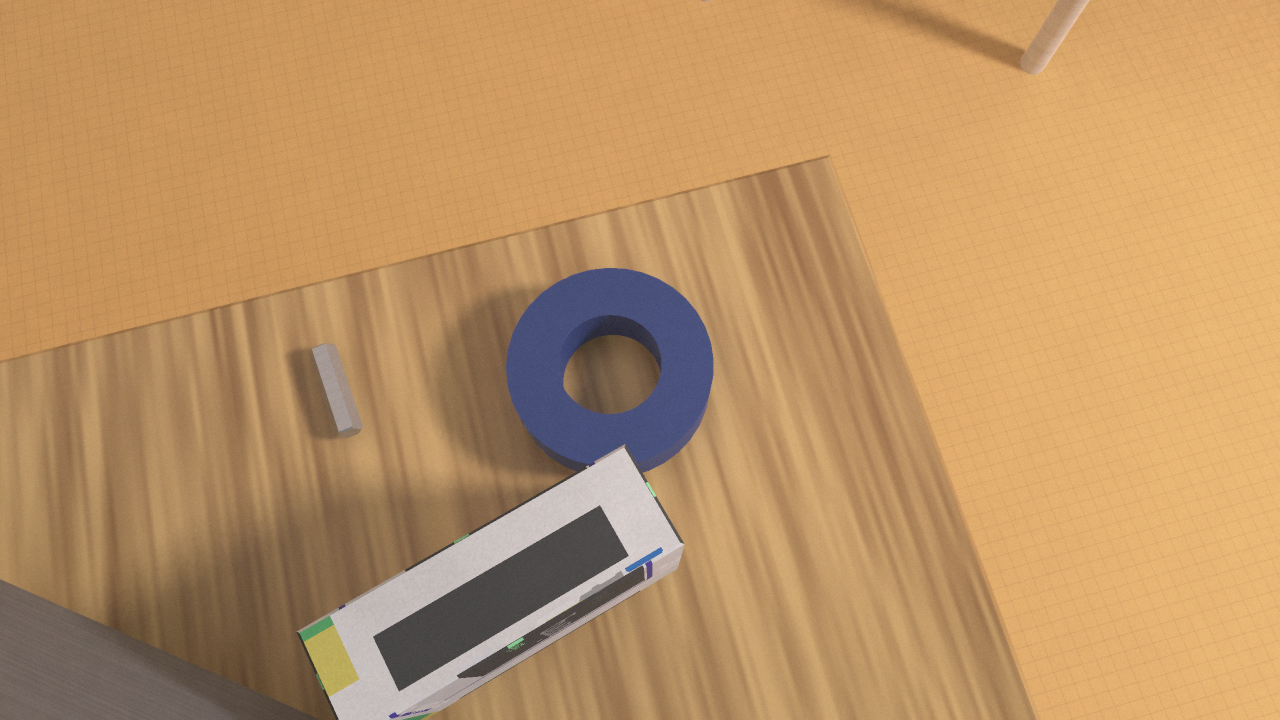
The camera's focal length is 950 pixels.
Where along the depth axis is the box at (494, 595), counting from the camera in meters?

0.23 m.

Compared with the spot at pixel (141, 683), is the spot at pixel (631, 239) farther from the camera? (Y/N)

Y.

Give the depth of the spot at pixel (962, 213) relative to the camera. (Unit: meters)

1.02 m.

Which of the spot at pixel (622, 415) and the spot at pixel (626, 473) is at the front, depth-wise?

The spot at pixel (626, 473).

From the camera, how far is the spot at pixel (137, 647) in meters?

0.28 m.

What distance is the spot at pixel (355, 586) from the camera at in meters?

0.29 m.

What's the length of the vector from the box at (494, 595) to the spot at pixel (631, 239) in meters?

0.14 m.

